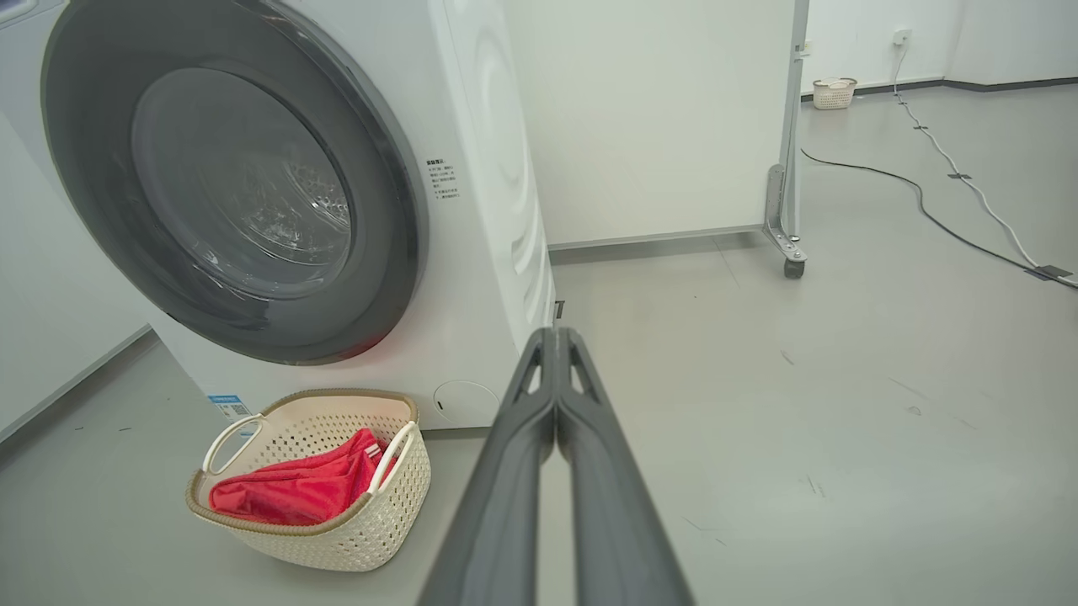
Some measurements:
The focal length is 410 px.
**Tell me if the basket at pixel (308, 423) is wider than 460 mm.**
nope

**How far is it from the white washing machine at pixel (279, 141) over to the basket at pixel (308, 423)?**
453 mm

**How far is the white washing machine from where the picture was taken?**
497 mm

